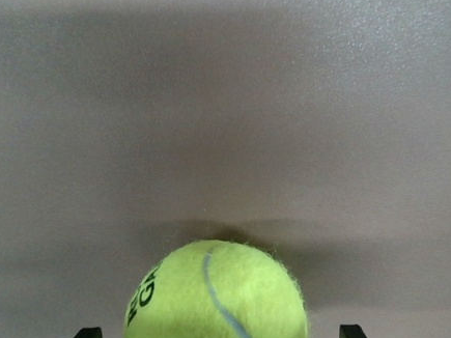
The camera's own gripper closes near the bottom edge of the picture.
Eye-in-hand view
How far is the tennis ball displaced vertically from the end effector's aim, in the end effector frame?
up by 22 millimetres
